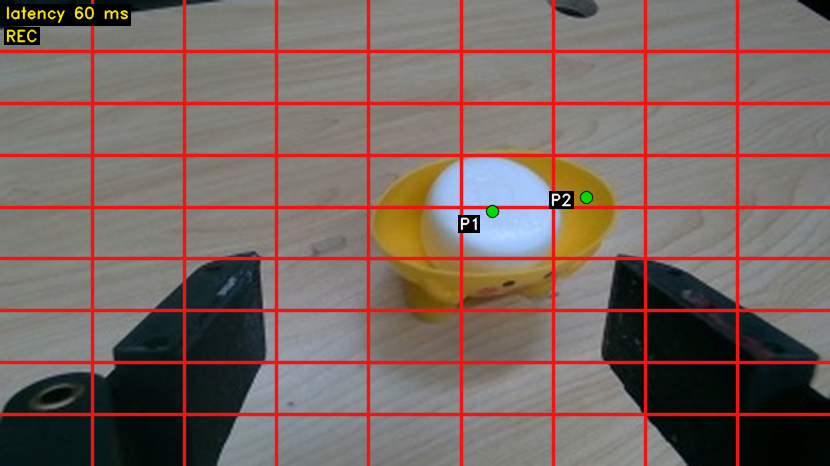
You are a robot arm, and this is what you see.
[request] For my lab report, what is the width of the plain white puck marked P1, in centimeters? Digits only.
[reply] 6
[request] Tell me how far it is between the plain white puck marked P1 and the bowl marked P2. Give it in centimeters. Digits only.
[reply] 6
